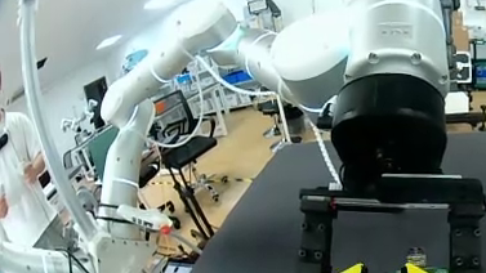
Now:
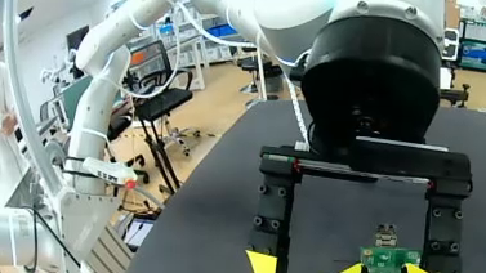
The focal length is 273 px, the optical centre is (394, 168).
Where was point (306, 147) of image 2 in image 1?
[338, 187]
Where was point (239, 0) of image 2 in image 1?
[256, 53]
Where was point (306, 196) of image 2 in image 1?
[343, 229]
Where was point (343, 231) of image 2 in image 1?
[378, 259]
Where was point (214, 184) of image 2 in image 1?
[250, 226]
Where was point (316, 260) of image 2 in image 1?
out of view
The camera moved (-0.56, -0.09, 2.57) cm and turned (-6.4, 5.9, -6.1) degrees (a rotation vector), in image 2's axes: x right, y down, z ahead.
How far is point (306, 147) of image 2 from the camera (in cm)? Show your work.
Same point in image 1: (338, 187)
Lens distortion: small
Without the rotation = (338, 187) rotated by (6.4, -5.9, 6.1) degrees = (308, 149)
Disparity in x = 308 − 306 = 2 px, too small to triangulate
Estimated depth ≈ 17.5 cm
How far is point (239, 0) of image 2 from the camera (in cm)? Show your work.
Same point in image 1: (256, 53)
Lens distortion: too large to triangulate
Estimated depth ≈ 32.9 cm
